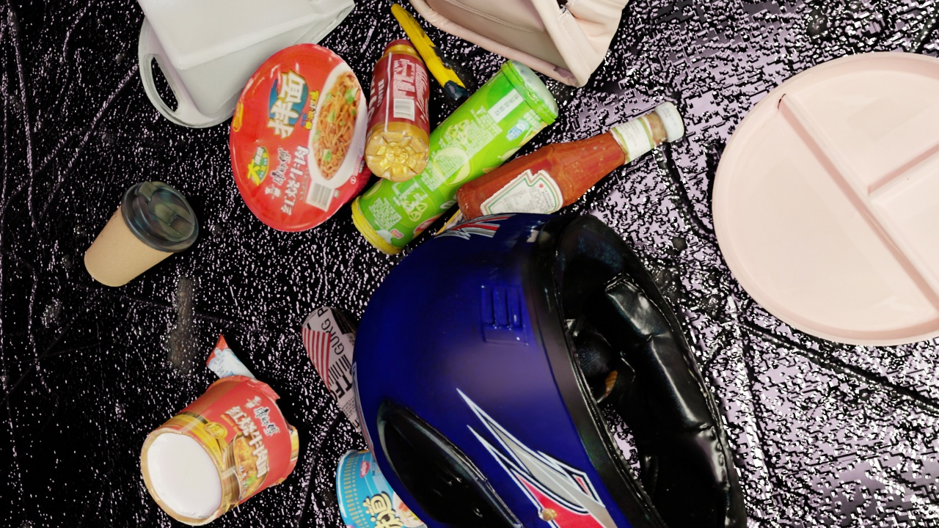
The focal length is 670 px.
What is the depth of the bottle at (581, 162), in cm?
60.2
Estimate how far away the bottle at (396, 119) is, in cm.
64.1
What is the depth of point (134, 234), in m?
0.77
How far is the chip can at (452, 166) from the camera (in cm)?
65.3
